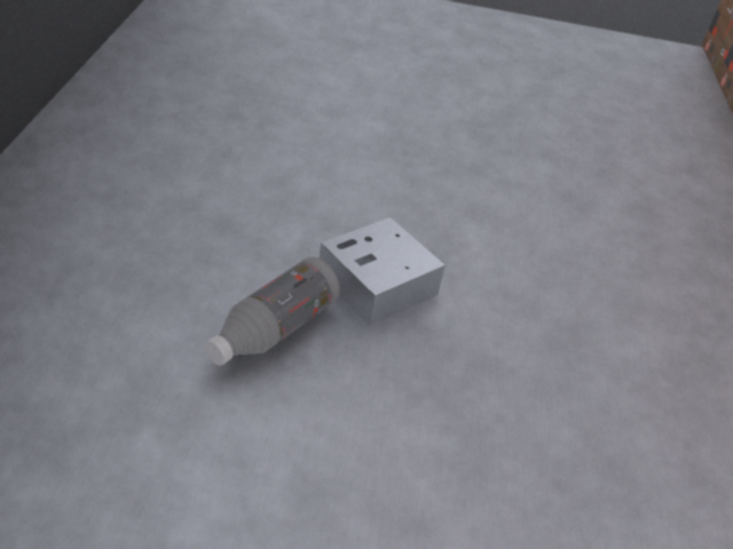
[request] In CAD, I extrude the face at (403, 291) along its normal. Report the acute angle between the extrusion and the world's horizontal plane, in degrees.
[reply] 0 degrees
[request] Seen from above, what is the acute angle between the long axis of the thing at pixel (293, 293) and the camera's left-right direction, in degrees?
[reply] 52 degrees
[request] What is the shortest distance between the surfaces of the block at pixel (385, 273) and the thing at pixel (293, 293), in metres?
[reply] 0.02 m
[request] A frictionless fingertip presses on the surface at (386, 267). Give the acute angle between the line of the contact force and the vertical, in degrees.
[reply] 0 degrees
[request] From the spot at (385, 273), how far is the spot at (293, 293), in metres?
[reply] 0.12 m
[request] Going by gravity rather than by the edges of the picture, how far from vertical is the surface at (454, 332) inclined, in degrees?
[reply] 90 degrees
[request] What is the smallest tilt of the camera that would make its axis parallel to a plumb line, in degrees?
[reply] 49 degrees
